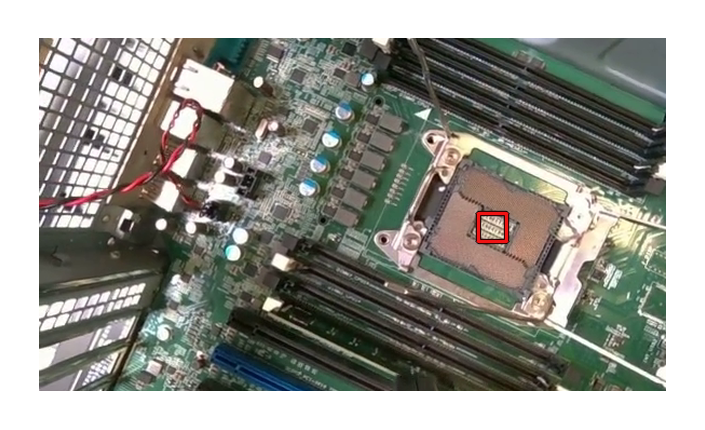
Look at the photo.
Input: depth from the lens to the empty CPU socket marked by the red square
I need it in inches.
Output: 8.4 inches.
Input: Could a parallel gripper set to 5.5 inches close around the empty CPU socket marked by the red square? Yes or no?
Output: Yes.
